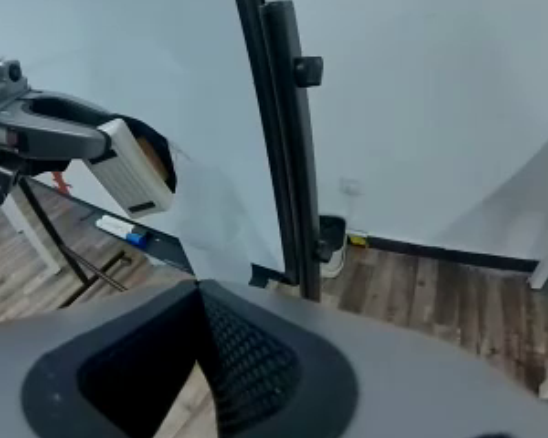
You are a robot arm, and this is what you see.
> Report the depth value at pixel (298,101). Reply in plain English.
It's 8.3 inches away.
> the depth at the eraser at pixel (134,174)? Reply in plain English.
The depth is 9.1 inches.
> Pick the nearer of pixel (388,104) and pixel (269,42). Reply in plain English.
It looks like pixel (269,42) is nearer.
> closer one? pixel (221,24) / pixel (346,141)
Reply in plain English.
Pixel (221,24), it seems.
